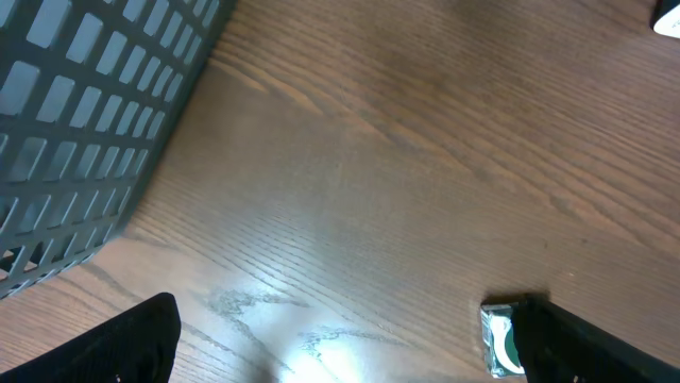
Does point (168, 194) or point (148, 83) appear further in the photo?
point (168, 194)

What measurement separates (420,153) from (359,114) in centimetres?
7.2

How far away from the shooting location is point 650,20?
337 mm

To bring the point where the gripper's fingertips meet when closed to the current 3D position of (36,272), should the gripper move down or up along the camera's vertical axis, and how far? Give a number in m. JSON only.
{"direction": "down", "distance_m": 0.023}

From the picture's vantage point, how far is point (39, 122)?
7.11 inches

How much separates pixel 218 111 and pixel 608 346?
0.354 m

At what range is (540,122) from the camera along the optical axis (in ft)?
1.123

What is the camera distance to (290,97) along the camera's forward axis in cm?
34.9

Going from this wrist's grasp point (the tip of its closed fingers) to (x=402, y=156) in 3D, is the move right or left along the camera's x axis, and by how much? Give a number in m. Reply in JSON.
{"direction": "right", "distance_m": 0.061}

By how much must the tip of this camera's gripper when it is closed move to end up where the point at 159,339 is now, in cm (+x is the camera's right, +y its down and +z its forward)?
(-4.7, 0.5, -0.6)

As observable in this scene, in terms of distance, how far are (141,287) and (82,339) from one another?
335 mm

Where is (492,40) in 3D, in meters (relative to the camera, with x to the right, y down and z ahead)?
(0.150, -0.151, 0.342)

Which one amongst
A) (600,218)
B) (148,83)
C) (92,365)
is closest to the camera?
(92,365)

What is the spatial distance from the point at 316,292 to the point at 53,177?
9.25 inches

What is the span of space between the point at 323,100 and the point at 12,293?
285 millimetres

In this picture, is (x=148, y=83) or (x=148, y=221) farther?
(x=148, y=221)

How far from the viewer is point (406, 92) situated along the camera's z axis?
0.345 m

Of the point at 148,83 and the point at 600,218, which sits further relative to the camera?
the point at 600,218

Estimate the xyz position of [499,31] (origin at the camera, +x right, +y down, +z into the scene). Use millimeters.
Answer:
(157, -161, 342)

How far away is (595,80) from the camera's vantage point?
1.115 ft

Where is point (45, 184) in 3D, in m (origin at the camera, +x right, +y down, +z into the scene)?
(-0.179, -0.005, 0.205)

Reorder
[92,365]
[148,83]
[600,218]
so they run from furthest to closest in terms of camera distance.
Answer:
[600,218], [148,83], [92,365]

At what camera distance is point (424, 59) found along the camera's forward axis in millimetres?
344

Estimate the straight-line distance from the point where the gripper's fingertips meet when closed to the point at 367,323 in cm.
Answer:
27.6

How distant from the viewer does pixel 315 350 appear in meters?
0.353

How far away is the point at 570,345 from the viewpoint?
0.225 feet

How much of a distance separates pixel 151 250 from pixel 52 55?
233mm
